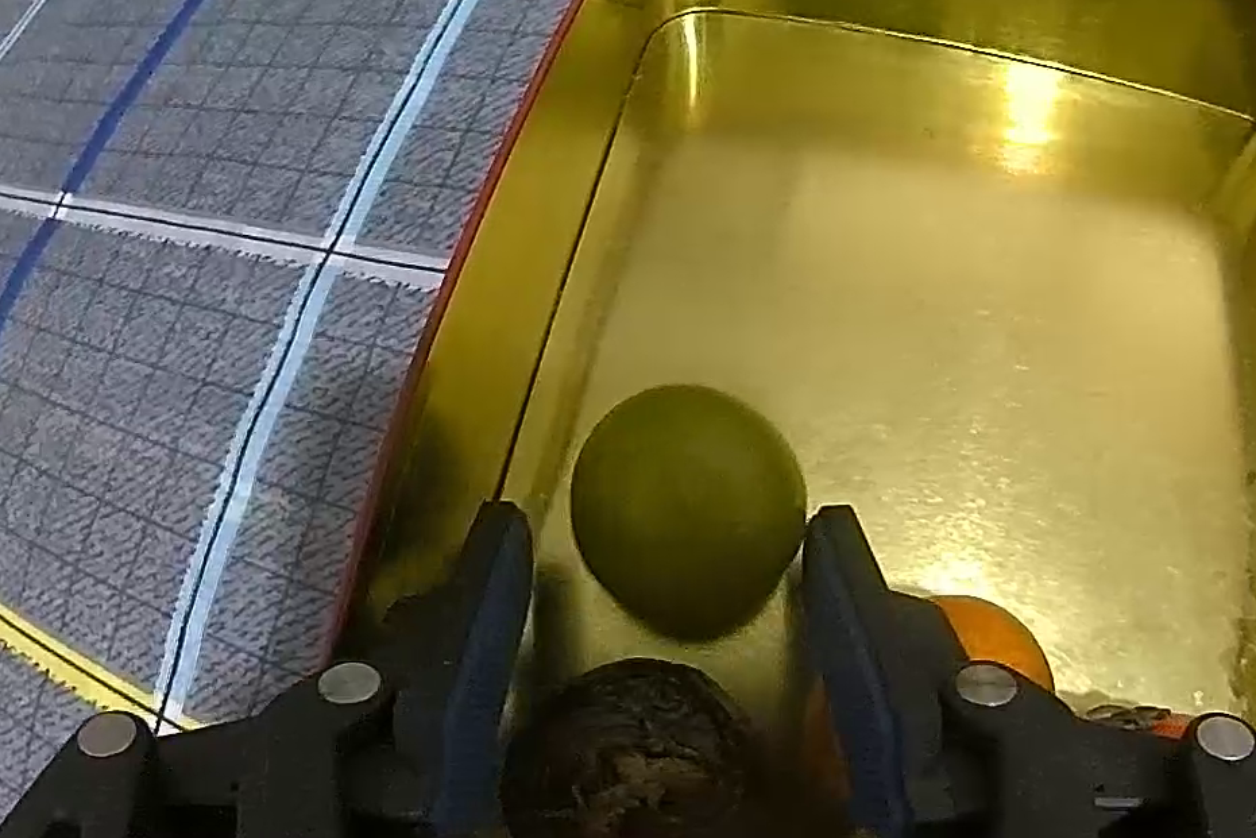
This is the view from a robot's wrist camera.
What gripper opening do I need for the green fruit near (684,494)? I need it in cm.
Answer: 3.1 cm
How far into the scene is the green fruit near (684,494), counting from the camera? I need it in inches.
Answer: 3.8 in
